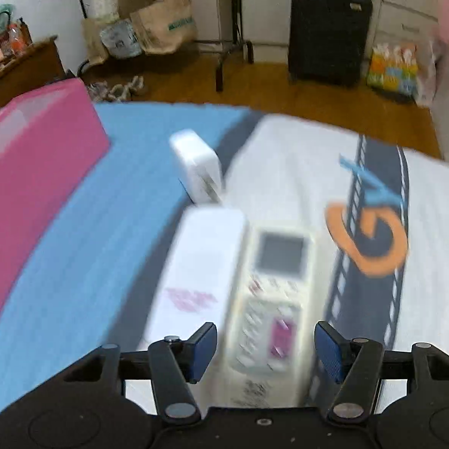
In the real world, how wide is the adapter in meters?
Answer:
0.033 meters.
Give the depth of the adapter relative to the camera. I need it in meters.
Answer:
0.223 meters.
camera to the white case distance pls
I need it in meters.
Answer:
0.219 meters.
